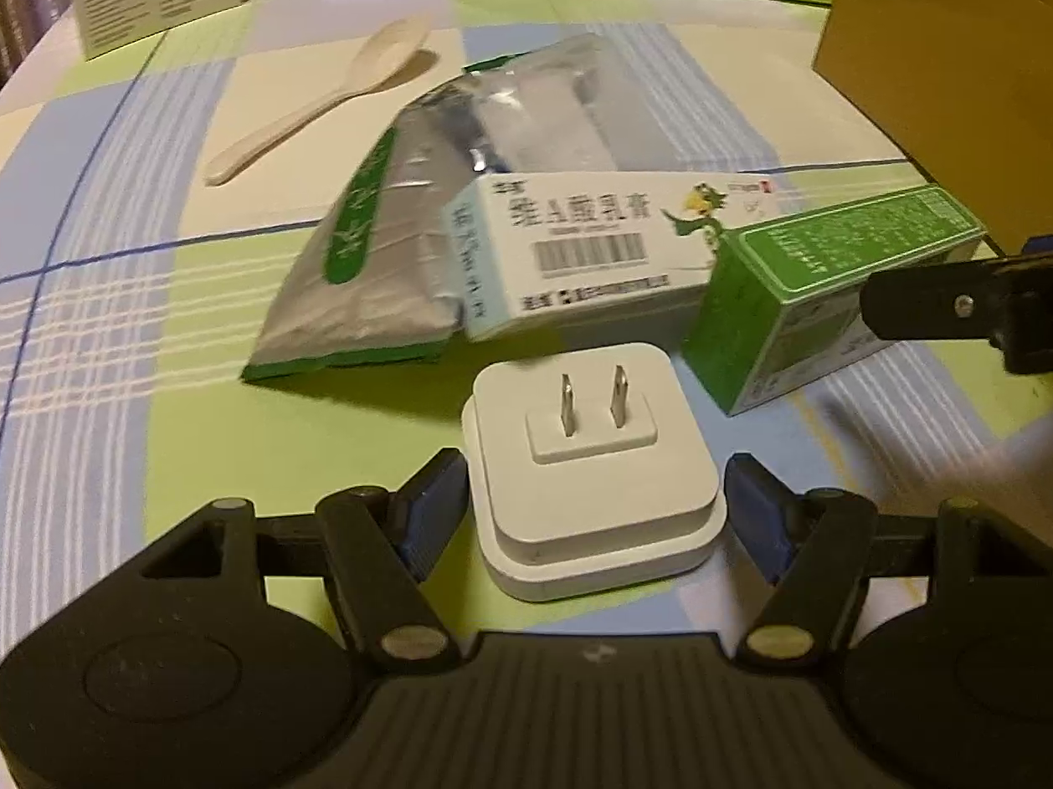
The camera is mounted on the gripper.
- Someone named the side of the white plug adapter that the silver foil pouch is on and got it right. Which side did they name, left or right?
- Left
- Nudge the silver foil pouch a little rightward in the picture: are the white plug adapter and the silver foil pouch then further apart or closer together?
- Closer together
